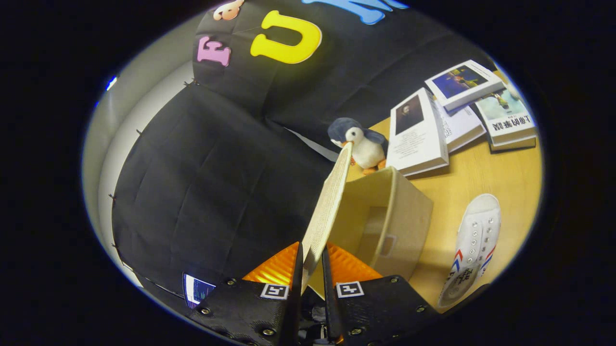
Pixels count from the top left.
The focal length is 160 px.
Depth of the box at <402, 218> from the viewer, in centimetres? Leave out the unit.
18.8
From the camera, how far is point <199, 210>, in centimetres? Leave out the unit.
75.4
I want to know how far point <188, 178> is from the camera. [centimetres] Leave out the unit.
74.8
In this image, which is closer: point <242, 232> or point <404, 242>?
point <404, 242>
What's the distance to point <416, 135> from the camera position, in centimetres? Leave out the unit.
29.1
Depth to point <292, 122>, please. [centimetres] Leave out the unit.
95.8
